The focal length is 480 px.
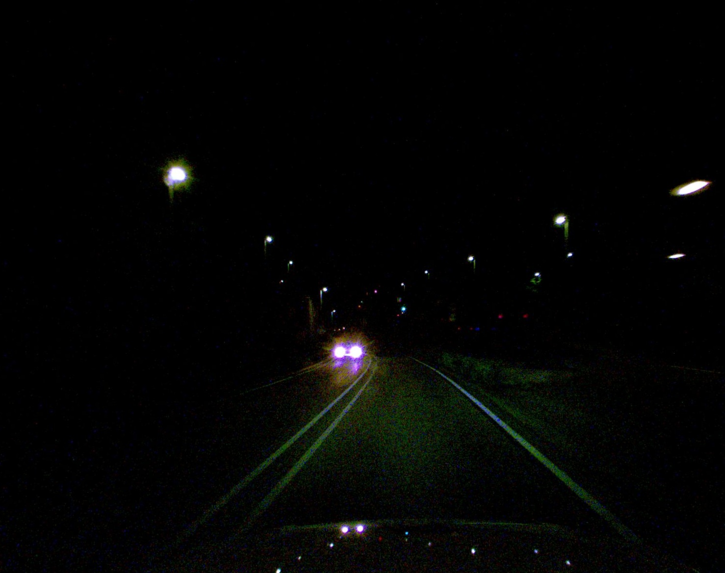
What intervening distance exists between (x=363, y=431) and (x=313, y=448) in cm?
133

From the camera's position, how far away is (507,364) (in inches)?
557

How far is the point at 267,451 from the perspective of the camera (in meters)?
6.62

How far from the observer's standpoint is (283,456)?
20.5 feet

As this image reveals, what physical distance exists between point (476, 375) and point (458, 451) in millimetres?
10726

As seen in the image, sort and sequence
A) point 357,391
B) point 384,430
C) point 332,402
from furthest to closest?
point 357,391, point 332,402, point 384,430

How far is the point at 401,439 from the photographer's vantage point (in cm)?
706

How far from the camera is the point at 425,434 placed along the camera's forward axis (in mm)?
7376

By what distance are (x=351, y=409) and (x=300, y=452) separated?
3937 millimetres

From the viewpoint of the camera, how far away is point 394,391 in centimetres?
1373

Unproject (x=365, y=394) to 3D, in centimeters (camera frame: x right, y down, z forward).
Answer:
(6, 298, 1324)

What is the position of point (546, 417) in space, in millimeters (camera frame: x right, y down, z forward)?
(3138, 2185, 7716)

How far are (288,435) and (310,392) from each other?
261 inches

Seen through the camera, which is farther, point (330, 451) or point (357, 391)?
point (357, 391)

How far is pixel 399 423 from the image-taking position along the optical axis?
851cm

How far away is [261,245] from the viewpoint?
168 ft

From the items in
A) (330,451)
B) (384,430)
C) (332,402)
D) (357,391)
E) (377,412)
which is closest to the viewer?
(330,451)

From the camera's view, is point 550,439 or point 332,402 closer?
point 550,439

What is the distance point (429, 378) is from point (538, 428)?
11.2 meters

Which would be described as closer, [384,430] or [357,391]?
[384,430]

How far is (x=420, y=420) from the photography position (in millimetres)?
8599

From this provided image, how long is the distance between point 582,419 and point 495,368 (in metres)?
7.53

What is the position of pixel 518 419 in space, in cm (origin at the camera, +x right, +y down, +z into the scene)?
(288, 242, 843)
